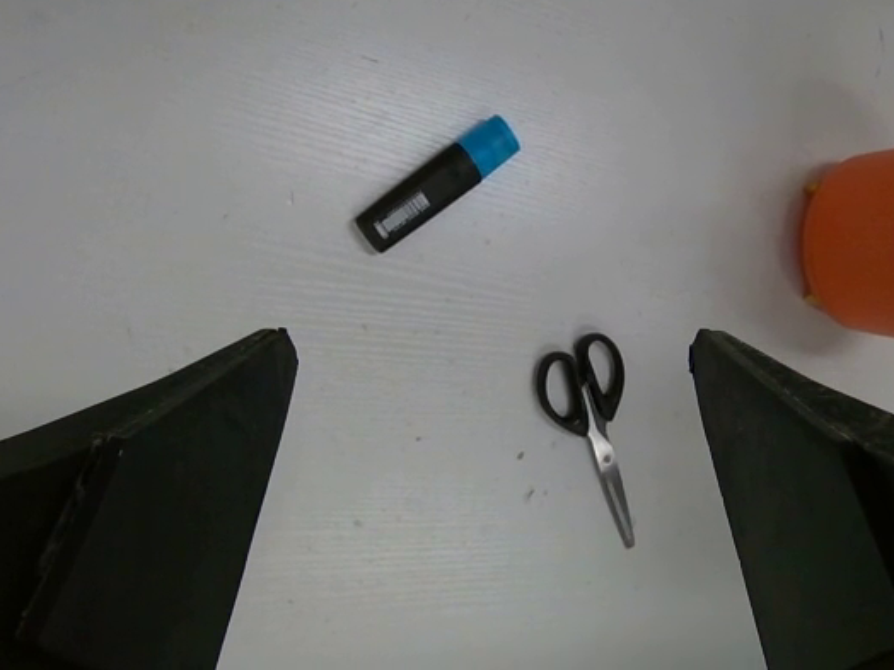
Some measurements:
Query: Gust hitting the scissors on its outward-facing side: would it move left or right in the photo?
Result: left
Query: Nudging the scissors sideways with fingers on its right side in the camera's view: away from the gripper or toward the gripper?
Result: toward the gripper
